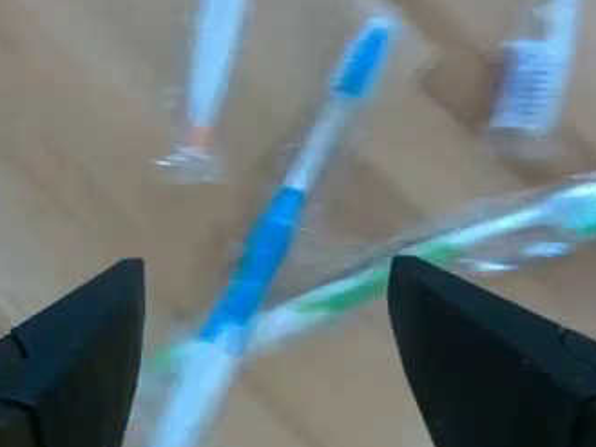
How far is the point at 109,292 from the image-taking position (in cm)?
8.6

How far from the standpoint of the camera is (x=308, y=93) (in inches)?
8.12

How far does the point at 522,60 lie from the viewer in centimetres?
20.3

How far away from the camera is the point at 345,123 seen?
209mm

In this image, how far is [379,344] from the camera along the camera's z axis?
0.225 metres

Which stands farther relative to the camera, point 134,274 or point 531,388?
point 134,274

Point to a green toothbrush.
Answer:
[466,236]

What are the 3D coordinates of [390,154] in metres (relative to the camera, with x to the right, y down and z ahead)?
(0.032, -0.024, 0.212)

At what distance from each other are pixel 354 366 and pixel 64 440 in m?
0.169

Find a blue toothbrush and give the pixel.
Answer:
[272, 236]

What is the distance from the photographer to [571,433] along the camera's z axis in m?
0.065

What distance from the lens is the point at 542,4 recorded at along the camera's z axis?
20.6cm

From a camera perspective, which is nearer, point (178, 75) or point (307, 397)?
point (178, 75)

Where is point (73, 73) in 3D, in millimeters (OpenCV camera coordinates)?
(-79, -53, 198)

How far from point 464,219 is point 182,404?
0.119m

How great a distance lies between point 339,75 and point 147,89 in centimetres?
6.7

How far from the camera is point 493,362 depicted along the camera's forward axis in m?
0.078

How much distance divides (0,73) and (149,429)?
0.143 metres

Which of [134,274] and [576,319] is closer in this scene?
[134,274]
